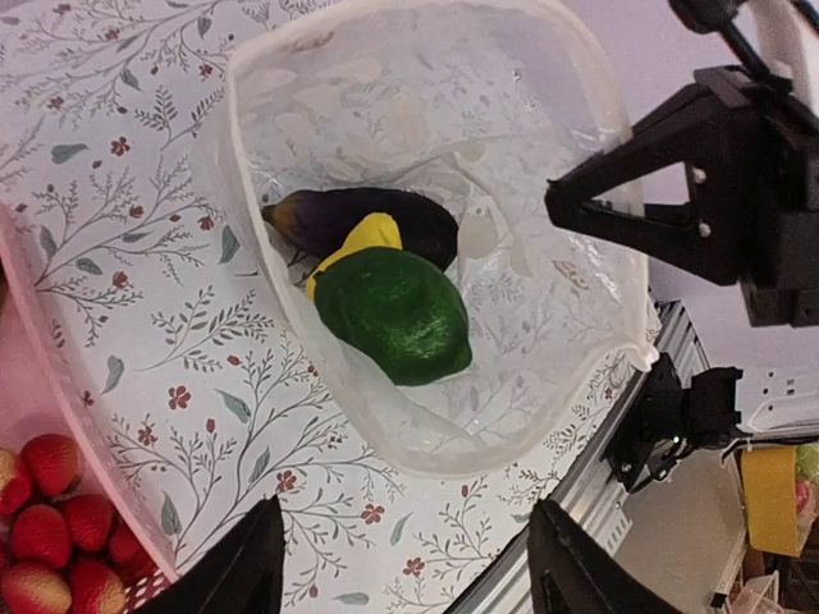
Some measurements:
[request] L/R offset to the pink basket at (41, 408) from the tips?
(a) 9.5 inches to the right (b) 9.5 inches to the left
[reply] b
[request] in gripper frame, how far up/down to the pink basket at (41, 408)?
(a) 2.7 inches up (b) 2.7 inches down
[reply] b
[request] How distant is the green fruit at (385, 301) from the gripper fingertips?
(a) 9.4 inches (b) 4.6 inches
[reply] b
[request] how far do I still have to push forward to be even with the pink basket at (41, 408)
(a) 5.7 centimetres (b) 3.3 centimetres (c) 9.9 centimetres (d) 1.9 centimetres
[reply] c
